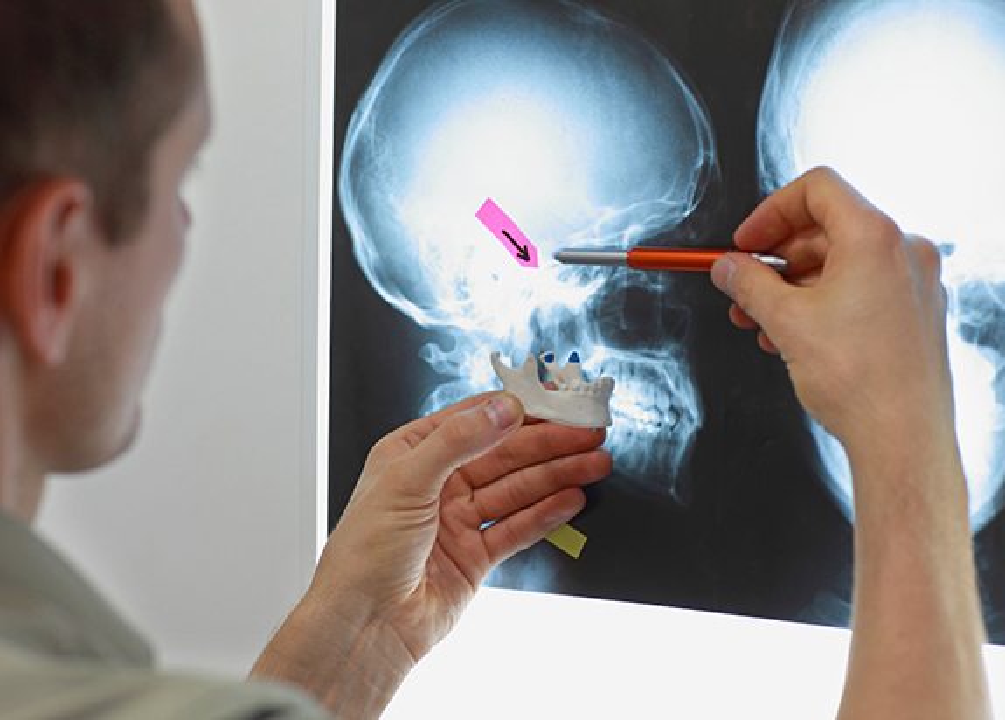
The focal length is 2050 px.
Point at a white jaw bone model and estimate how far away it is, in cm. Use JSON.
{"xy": [563, 395], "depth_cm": 112.8}
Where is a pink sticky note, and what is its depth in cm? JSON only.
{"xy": [507, 235], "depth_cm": 115.9}
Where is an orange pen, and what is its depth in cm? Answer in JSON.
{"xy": [659, 259], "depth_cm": 107.5}
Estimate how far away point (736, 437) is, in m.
1.114
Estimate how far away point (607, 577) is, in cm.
115.3
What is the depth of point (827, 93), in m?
1.079
